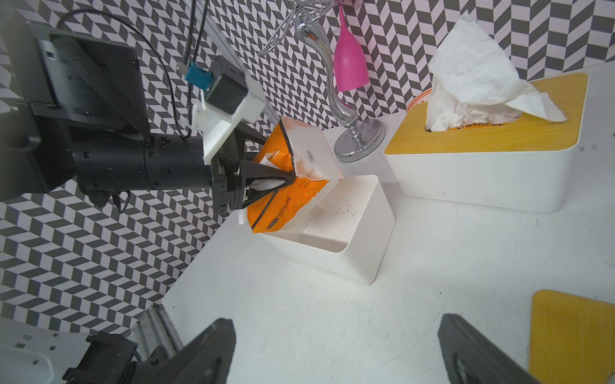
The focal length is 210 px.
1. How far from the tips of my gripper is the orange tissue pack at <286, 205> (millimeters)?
225 millimeters
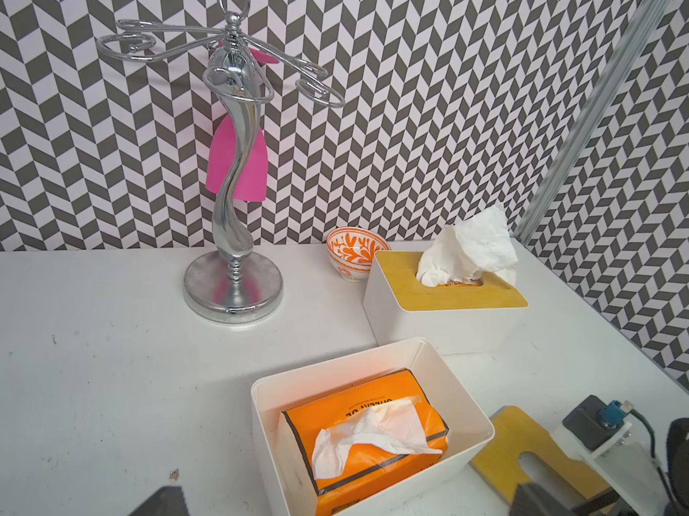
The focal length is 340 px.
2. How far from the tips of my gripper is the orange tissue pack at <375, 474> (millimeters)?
236 millimeters
